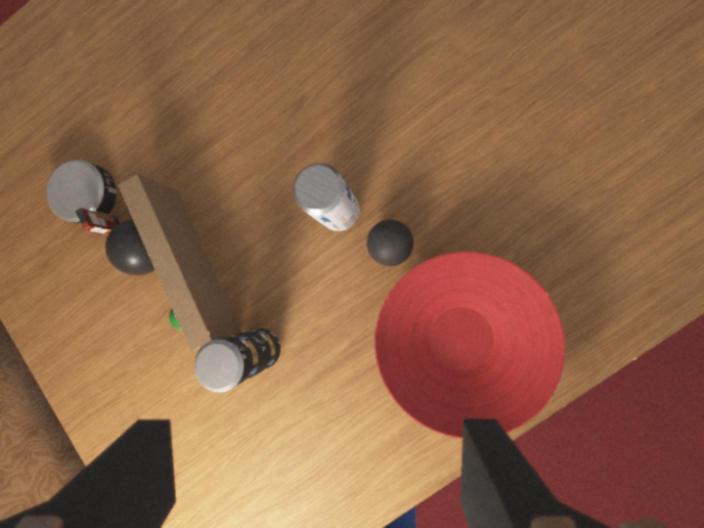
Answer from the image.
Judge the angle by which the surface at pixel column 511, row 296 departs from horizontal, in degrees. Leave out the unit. 41
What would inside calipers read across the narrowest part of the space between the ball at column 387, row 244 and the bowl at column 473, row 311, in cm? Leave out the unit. 2.4
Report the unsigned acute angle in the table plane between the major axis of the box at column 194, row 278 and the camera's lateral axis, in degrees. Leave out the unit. 63
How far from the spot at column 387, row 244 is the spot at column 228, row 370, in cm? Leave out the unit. 21.8
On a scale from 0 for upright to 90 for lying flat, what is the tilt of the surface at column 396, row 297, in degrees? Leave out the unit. 41
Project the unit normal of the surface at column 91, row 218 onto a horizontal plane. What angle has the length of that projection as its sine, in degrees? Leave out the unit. 89
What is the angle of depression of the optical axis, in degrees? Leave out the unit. 81
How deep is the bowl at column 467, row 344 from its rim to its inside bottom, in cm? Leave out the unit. 5.6
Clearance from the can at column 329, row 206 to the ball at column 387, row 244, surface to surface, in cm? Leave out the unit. 2.6
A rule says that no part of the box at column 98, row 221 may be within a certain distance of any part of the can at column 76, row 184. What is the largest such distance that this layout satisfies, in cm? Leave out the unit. 0.6
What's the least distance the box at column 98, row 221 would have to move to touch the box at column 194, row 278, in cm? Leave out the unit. 6.6
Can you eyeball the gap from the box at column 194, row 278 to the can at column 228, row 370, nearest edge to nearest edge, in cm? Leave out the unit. 0.7
